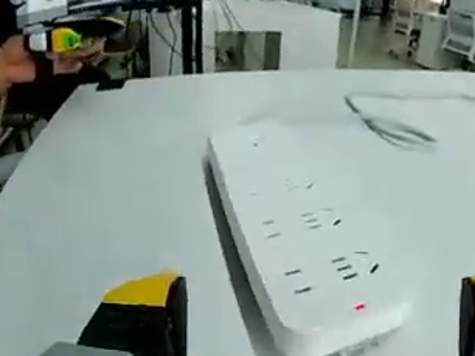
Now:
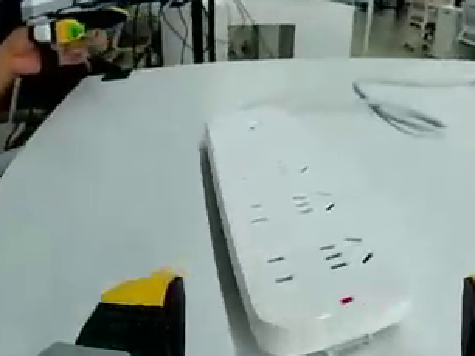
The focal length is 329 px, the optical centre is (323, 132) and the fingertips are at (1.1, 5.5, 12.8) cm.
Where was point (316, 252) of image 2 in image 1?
[329, 264]
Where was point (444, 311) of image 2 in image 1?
[441, 316]
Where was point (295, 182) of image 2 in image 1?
[303, 198]
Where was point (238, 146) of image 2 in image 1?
[243, 162]
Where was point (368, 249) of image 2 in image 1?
[374, 261]
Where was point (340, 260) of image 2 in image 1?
[351, 271]
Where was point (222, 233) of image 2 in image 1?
[233, 243]
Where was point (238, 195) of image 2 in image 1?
[249, 209]
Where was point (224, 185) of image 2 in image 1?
[233, 200]
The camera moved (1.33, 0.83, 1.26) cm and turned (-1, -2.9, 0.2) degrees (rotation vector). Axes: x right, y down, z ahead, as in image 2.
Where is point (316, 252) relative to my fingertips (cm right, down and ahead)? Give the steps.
In image 1: (329, 264)
Lens distortion: small
Without the rotation = (329, 264) rotated by (1, 2.9, -0.2) degrees = (346, 258)
Disparity in x = 346 - 316 = 30 px
Pixels from centre = 346 - 323 = 23 px
Depth = (focal length * move right - pixels from centre * move ahead) / disparity = (329 * 1.33 - 23 * 1.26) / 30 = (437.57 - 28.98) / 30 = 408.59 / 30 = 13.6 cm
Right of the camera: about -0.3 cm
Down from the camera: about 5.2 cm
Offset = (right, down, depth) - fingertips = (-0.3, 5.2, 13.6) - (1.1, 5.5, 12.8) = (-1.4, -0.3, 0.8) cm
Between the fingers? maybe
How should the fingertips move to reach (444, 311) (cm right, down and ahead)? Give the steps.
In image 1: (441, 316)
Lens distortion: too large to triangulate
Depth by eye: about 15.2 cm
Right of the camera: about 6.7 cm
Down from the camera: about 9.8 cm
Offset = (right, down, depth) - fingertips = (6.7, 9.8, 15.2) - (1.1, 5.5, 12.8) = (5.6, 4.3, 2.4) cm
Between the fingers? no
